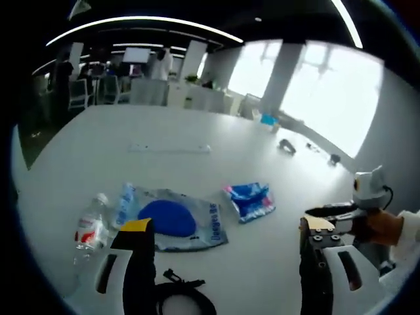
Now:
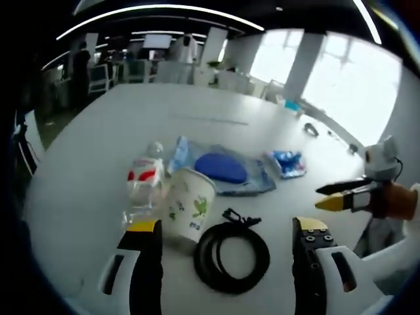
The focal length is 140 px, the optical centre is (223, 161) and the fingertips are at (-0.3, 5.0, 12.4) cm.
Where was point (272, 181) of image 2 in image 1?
[223, 233]
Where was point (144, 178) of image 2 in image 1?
[85, 240]
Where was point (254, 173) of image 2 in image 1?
[205, 223]
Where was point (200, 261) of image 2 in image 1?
out of view
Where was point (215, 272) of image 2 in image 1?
out of view
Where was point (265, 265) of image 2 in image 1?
out of view
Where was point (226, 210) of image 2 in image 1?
[167, 271]
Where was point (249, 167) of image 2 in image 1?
[200, 214]
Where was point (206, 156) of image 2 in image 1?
[152, 204]
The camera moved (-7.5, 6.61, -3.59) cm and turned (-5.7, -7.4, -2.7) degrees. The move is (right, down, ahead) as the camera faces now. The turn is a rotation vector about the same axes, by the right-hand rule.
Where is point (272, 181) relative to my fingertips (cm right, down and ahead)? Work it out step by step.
In image 1: (223, 233)
Lens distortion: too large to triangulate
Estimated depth ≈ 27.6 cm
Right of the camera ≈ 10.1 cm
Down from the camera ≈ 4.1 cm
Offset = (right, down, depth) - fingertips = (10.1, 4.1, 27.6) - (-0.3, 5.0, 12.4) = (10.4, -0.9, 15.2) cm
If I closed now, would that point be between the fingertips? no
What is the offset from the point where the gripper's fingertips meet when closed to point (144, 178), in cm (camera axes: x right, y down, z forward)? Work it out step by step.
In image 1: (85, 240)
Lens distortion: too large to triangulate
Estimated depth ≈ 16.0 cm
Right of the camera ≈ -10.3 cm
Down from the camera ≈ 2.3 cm
Offset = (right, down, depth) - fingertips = (-10.3, 2.3, 16.0) - (-0.3, 5.0, 12.4) = (-10.0, -2.7, 3.6) cm
If I closed now, would that point be between the fingertips? no
